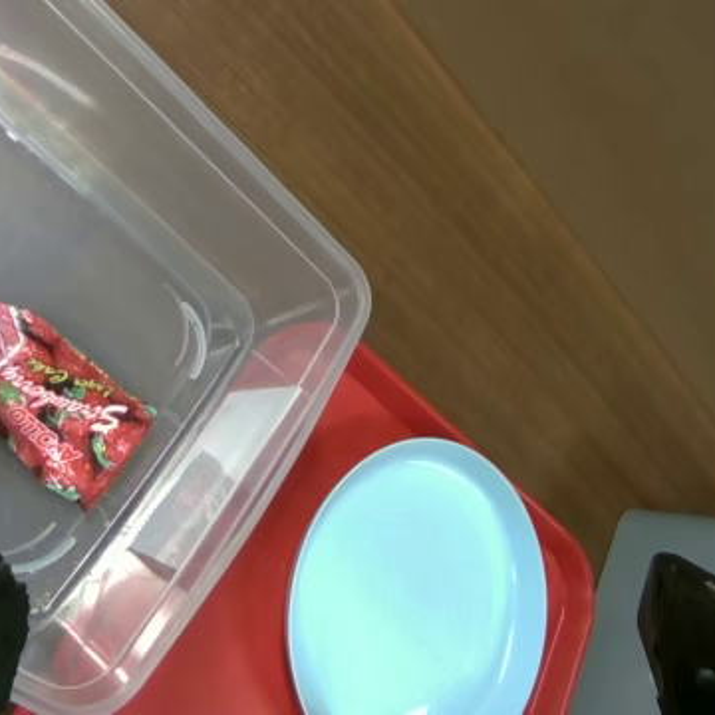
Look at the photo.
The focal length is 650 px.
What lateral offset do the fingertips have to make up to be aligned with the plate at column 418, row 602? A rough figure will do. -> right by 5 centimetres
Looking down from my wrist, is the red wrapper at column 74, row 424 off to my left? -> yes
What is the up/down distance the TCP must travel in the tool frame to align with the plate? A rough figure will do. -> down by 22 centimetres
